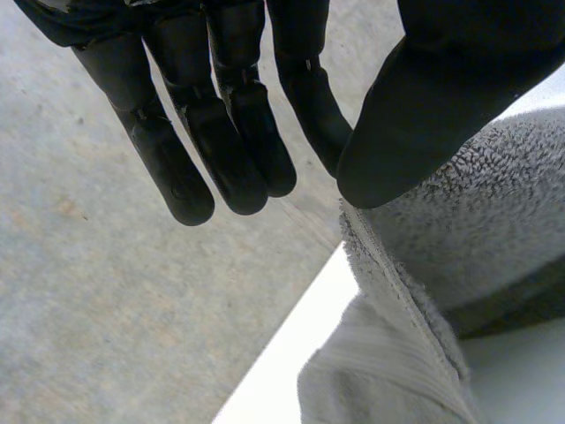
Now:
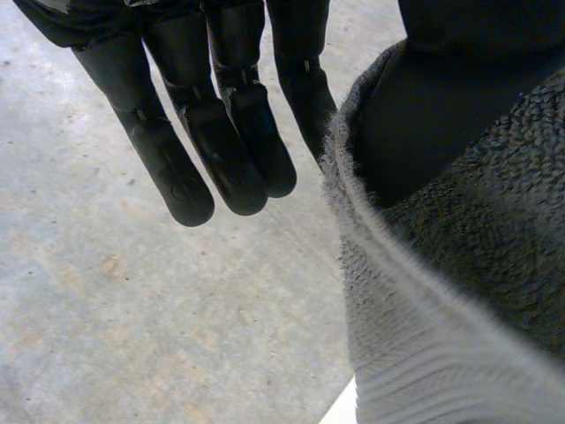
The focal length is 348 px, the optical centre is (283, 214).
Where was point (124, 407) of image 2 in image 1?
[95, 335]
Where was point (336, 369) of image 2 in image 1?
[288, 290]
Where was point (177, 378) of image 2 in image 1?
[145, 306]
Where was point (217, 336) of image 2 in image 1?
[180, 267]
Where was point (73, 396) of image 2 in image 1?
[42, 329]
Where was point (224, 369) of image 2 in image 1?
[188, 296]
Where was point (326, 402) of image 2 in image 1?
[279, 318]
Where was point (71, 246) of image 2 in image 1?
[21, 186]
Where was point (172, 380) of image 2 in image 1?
[140, 308]
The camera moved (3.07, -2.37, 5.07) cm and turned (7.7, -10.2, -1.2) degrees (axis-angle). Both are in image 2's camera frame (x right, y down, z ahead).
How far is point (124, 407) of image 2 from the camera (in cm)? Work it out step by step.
Match in image 1: (95, 335)
Lens distortion: small
Without the rotation = (95, 335) rotated by (-7.7, 10.2, 1.2) degrees = (158, 375)
Disparity in x = 158 − 124 = 34 px
Pixels from centre = 158 − 283 = -125 px
Depth = (focal length × move right − pixels from centre × move ahead) ÷ disparity = (348 × 3.07 − (-125) × 5.07) ÷ 34 = (1068.36 − (-633.75)) ÷ 34 = 1702.11 ÷ 34 = 50.1 cm
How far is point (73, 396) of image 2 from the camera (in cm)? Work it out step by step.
Match in image 1: (42, 329)
Lens distortion: small
Without the rotation = (42, 329) rotated by (-7.7, 10.2, 1.2) degrees = (112, 365)
Disparity in x = 112 − 73 = 39 px
Pixels from centre = 112 − 283 = -171 px
Depth = (focal length × move right − pixels from centre × move ahead) ÷ disparity = (348 × 3.07 − (-171) × 5.07) ÷ 39 = (1068.36 − (-866.97)) ÷ 39 = 1935.33 ÷ 39 = 49.6 cm
